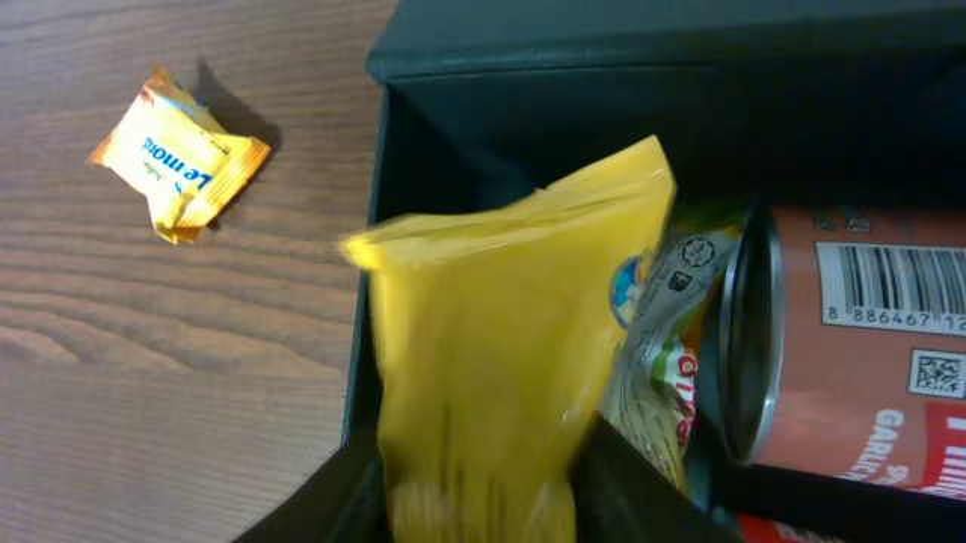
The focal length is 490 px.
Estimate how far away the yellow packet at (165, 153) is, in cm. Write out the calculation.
Physical span ~ 6.2 cm
Opposite edges: (121, 121), (228, 200)
Span in pixels = sqrt((228 - 121)**2 + (200 - 121)**2) = 133 px
Distance from the camera = focal length * physical span / span in pixels = 490 * 6.2 / 133 = 22.8 cm
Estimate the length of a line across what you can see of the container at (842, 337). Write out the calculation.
Physical span ~ 5.9 cm
Opposite edges: (842, 207), (842, 477)
Span in pixels = 477 - 207 = 270 px
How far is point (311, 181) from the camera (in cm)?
22.2
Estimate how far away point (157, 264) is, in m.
0.245
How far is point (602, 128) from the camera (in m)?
0.133
